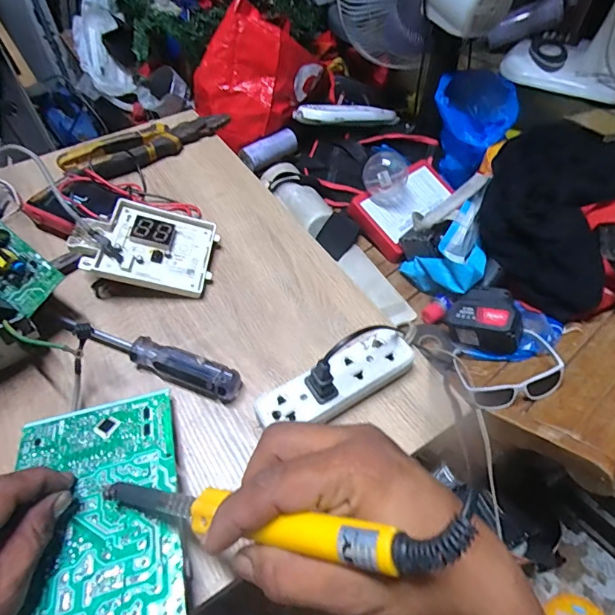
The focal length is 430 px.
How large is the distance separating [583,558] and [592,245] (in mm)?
692

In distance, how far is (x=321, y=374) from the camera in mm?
332

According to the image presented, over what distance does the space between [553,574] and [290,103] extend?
1.252 m

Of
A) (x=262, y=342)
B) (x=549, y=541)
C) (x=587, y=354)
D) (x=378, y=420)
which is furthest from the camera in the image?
(x=549, y=541)

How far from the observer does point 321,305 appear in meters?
0.439

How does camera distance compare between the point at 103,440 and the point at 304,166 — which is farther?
the point at 304,166

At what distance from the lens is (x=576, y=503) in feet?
3.099

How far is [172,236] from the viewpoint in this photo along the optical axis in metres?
0.454

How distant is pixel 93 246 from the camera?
0.416 meters

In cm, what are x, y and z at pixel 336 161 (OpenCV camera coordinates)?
(7.2, -35.8, 104.8)

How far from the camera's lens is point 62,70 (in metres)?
1.812

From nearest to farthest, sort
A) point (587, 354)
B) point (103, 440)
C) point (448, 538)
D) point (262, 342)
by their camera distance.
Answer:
point (448, 538), point (103, 440), point (262, 342), point (587, 354)

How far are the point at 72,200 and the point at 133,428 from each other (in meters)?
0.268

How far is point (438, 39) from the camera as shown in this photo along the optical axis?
2.889 ft

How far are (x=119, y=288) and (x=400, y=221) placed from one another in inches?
25.59

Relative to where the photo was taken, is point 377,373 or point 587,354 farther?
point 587,354

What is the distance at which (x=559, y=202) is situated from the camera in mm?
756

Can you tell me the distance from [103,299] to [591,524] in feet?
3.545

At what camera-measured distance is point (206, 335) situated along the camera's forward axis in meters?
0.417

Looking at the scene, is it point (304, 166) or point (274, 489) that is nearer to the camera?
point (274, 489)

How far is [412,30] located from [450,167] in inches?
11.83

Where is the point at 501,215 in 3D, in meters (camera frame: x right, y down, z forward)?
(0.342, -0.162, 0.752)

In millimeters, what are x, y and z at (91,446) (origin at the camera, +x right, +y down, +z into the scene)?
(-166, 107, 329)
